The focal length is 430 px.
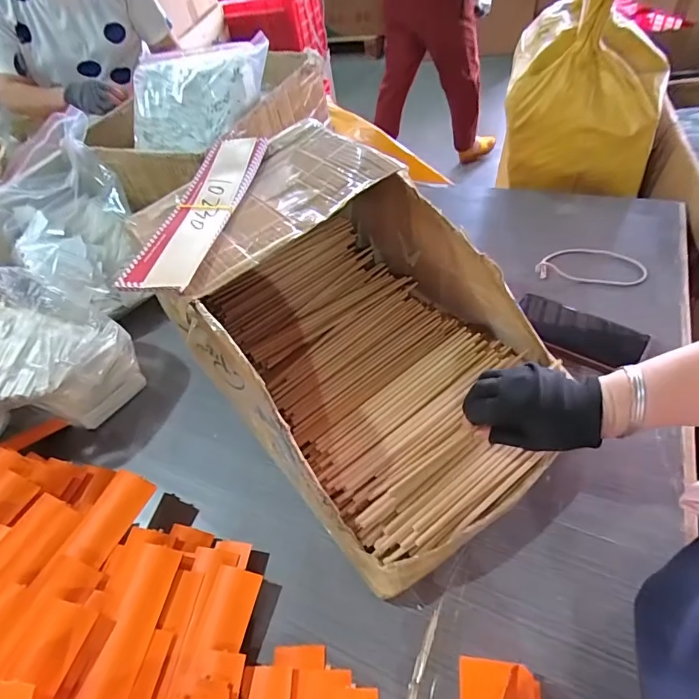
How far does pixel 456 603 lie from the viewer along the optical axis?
0.40 metres

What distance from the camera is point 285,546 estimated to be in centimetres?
46.0

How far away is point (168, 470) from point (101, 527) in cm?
10.9

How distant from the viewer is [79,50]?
1.14 meters

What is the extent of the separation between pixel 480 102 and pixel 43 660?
2051mm

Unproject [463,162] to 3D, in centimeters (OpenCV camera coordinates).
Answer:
(51.6, -84.7, 195.0)

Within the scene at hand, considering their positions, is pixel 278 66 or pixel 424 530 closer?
pixel 424 530

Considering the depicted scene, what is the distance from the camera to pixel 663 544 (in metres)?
0.40

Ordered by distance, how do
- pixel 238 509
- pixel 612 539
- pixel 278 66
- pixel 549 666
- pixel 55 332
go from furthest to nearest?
pixel 278 66, pixel 55 332, pixel 238 509, pixel 612 539, pixel 549 666

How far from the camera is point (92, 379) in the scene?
547 mm

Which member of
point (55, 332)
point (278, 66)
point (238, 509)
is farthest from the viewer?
point (278, 66)

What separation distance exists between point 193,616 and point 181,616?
1.2cm

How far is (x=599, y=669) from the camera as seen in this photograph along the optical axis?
1.171ft

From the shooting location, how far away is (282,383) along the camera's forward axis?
543mm

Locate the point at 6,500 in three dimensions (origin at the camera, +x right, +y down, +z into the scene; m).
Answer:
(-0.371, 0.164, 0.466)

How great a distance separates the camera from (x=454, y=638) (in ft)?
1.26

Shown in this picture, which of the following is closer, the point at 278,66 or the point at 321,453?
the point at 321,453

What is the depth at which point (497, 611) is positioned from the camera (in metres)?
0.39

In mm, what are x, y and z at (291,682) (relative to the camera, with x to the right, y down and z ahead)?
(-51, 292, 378)

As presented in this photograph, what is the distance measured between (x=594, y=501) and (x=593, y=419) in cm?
11.3

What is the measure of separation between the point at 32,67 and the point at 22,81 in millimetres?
81

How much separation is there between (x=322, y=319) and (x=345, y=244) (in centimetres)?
14.1

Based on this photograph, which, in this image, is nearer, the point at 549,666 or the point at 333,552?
the point at 549,666
